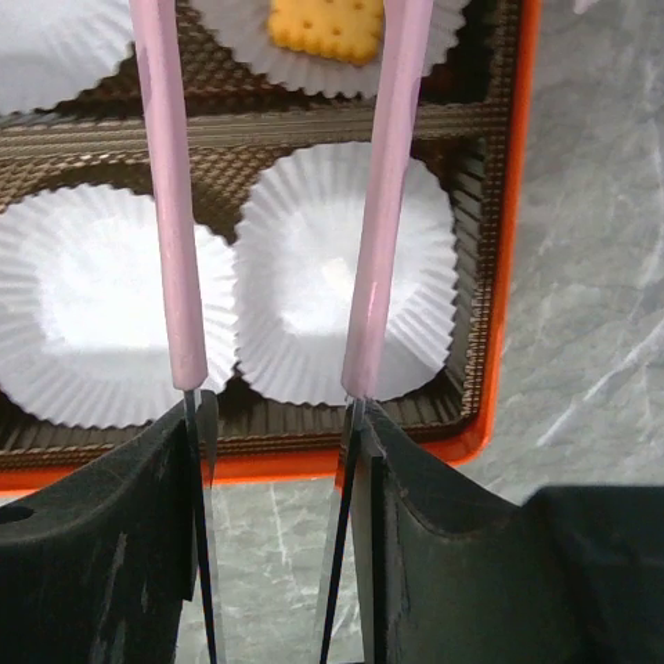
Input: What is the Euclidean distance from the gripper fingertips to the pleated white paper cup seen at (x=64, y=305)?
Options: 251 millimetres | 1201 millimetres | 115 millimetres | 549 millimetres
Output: 115 millimetres
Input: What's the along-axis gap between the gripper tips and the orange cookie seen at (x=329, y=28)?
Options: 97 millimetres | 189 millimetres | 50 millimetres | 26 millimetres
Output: 97 millimetres
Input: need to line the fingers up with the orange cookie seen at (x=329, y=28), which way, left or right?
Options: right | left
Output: right
